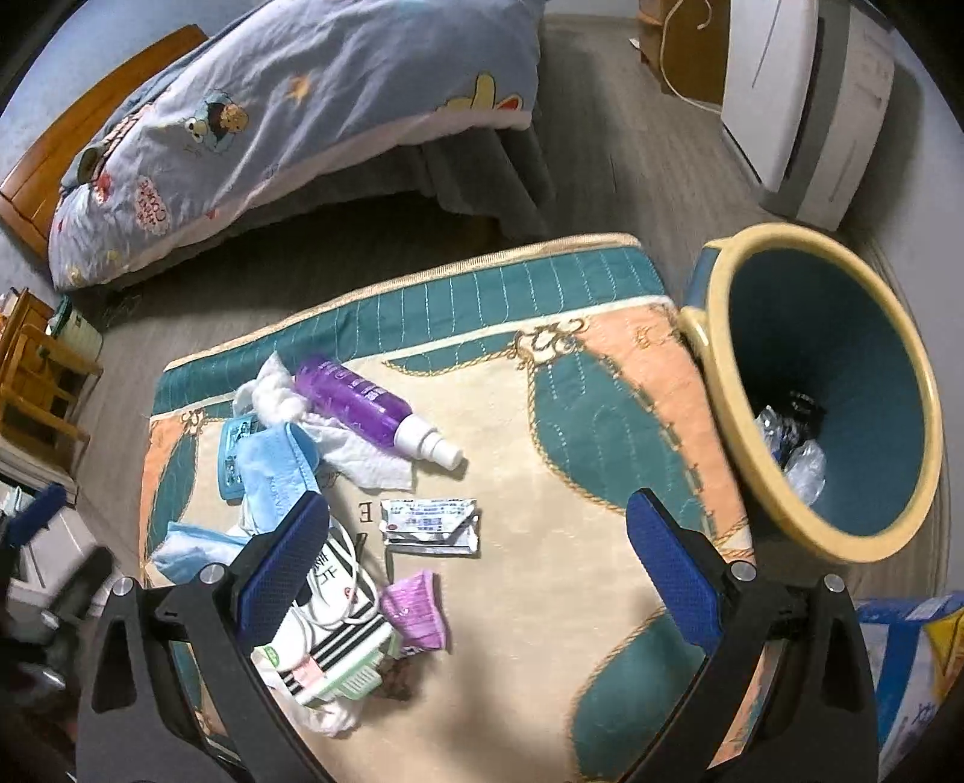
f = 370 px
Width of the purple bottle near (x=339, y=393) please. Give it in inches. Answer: 1.2 in.
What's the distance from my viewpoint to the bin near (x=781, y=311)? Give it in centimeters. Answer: 25.1 cm.
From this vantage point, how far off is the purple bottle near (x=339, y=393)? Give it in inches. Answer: 8.7 in.
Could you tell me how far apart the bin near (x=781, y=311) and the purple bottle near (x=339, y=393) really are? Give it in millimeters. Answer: 378 mm.
